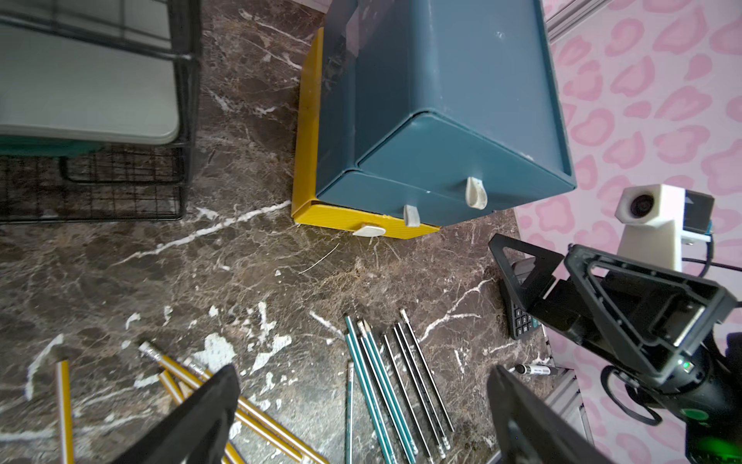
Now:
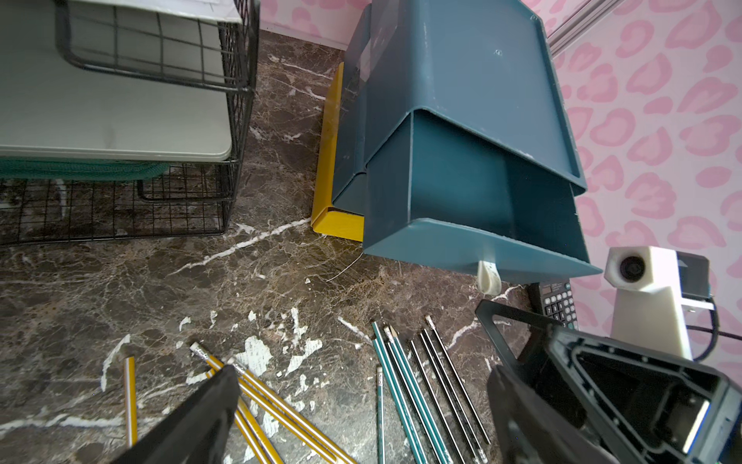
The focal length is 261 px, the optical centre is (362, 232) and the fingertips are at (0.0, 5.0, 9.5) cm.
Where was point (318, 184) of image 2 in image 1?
[298, 171]
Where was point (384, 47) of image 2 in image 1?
[378, 21]
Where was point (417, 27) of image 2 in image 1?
[421, 6]
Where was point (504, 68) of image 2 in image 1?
[505, 54]
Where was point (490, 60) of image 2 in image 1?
[492, 44]
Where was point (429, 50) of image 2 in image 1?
[434, 36]
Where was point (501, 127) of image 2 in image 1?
[499, 126]
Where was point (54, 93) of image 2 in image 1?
out of view
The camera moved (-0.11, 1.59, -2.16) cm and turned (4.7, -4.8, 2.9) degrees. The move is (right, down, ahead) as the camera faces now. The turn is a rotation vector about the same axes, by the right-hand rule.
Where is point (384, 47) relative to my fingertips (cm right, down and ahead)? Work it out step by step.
Match in image 1: (378, 21)
Lens distortion: small
Without the rotation = (378, 21) rotated by (-4.7, 4.8, -2.9) degrees = (389, 52)
Disparity in x = 389 - 384 = 5 px, too small to triangulate
Depth ≈ 21.5 cm
Right of the camera ≈ 1.8 cm
Down from the camera ≈ -14.3 cm
From the fingertips = (right, down, depth) - fingertips = (1.8, -14.3, 21.5) - (0.0, 5.0, 9.5) = (1.8, -19.3, 12.0) cm
If I closed now, would that point be between the fingertips? no
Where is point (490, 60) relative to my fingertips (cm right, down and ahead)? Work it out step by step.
Match in image 1: (492, 44)
Lens distortion: small
Without the rotation = (492, 44) rotated by (-4.7, 4.8, -2.9) degrees = (503, 61)
Disparity in x = 503 - 490 = 13 px
Pixels from centre = 503 - 362 = 141 px
Depth = (focal length * move right - pixels from centre * move ahead) / disparity = (261 * (-0.11) - 141 * (-2.16)) / 13 = (-28.71 - (-304.56)) / 13 = 275.85 / 13 = 21.2 cm
Right of the camera ≈ 10.5 cm
Down from the camera ≈ -13.1 cm
From the fingertips = (right, down, depth) - fingertips = (10.5, -13.1, 21.2) - (0.0, 5.0, 9.5) = (10.5, -18.1, 11.7) cm
If I closed now, would that point be between the fingertips? no
